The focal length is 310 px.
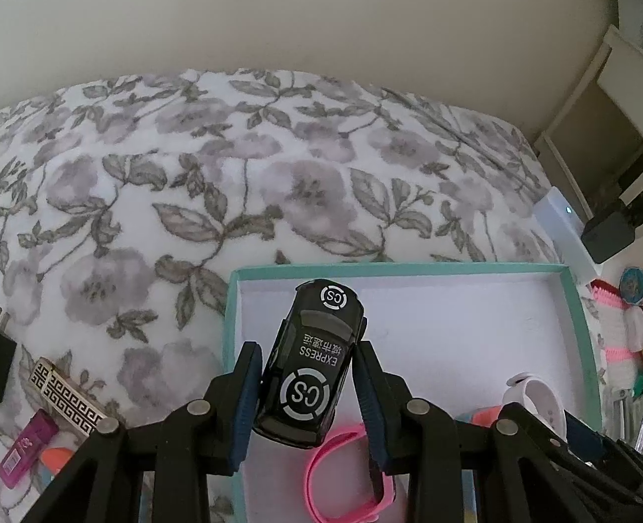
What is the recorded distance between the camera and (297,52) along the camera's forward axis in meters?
0.328

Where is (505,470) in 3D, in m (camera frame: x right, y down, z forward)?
(0.042, 0.046, 0.047)

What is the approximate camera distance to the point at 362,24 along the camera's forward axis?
0.983ft

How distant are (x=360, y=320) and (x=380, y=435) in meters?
0.057

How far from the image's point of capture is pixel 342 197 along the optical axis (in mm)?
231

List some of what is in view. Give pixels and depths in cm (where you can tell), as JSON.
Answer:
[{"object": "purple stick", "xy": [27, 448]}, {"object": "pink band", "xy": [345, 475]}, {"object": "patterned bar", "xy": [67, 393], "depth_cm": 11.9}, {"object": "toy car", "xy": [313, 368], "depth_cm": 10.3}, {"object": "teal-rimmed box", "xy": [574, 309]}, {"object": "floral bedspread", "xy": [206, 169], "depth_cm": 21.3}]

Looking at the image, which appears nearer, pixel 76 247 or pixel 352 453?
pixel 352 453

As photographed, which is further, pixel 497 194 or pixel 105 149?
pixel 497 194

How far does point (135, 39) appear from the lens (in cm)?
26.6

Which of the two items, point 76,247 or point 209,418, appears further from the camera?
point 76,247

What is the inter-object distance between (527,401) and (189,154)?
0.296 meters

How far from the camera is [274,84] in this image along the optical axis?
299 millimetres

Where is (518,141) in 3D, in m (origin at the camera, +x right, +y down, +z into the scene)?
(0.296, -0.181, 0.363)

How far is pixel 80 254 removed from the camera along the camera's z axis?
6.81 inches

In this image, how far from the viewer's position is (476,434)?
0.067 m

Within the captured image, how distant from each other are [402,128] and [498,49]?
24.4 centimetres

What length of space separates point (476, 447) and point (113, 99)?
41.8 cm

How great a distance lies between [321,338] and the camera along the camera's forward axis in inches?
4.31
